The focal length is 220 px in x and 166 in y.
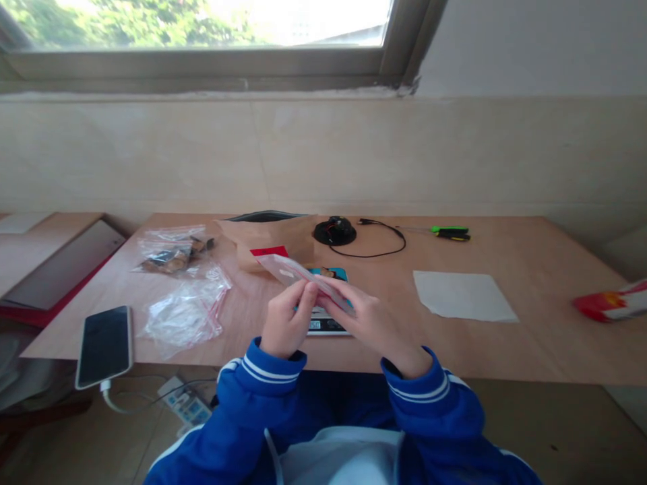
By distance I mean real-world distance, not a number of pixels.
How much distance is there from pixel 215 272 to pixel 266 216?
0.841ft

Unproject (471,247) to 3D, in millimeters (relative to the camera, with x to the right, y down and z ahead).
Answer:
(379, 19, 604)

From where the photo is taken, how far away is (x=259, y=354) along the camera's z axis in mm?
235

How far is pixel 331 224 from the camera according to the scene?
60.9 cm

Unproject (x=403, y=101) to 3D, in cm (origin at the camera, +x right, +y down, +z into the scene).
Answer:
(14.8, -35.5, 42.9)

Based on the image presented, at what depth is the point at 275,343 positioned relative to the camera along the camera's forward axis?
9.17 inches

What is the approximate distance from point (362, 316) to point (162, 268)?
18.82 inches

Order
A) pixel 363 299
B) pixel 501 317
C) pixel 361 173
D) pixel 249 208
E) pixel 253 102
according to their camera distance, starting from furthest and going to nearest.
1. pixel 249 208
2. pixel 361 173
3. pixel 501 317
4. pixel 253 102
5. pixel 363 299

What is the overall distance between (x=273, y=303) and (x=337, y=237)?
37.5cm

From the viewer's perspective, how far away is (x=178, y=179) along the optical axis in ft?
1.78

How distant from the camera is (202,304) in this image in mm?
423

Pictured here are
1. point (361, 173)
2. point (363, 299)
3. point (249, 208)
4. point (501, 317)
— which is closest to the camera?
point (363, 299)

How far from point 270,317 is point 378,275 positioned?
329mm

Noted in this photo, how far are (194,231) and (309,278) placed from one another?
1.336ft

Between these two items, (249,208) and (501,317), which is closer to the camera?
(501,317)

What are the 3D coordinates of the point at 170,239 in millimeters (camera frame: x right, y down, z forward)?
(-379, -10, 497)

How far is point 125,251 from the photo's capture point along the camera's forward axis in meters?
0.50

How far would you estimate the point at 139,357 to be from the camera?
1.112 feet

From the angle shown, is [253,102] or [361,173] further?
[361,173]

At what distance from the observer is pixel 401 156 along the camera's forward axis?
20.65 inches

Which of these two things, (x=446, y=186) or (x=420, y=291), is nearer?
(x=420, y=291)

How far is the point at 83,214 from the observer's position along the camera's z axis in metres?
0.62

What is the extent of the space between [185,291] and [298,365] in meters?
0.34
